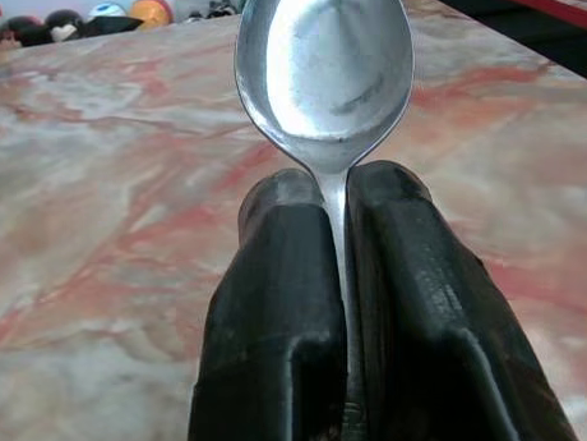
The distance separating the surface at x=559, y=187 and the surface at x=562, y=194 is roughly 9 mm.
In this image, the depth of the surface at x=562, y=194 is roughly 309 mm.
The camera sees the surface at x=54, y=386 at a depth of 223 mm.
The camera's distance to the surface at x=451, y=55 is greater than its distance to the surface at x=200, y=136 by 105 mm.
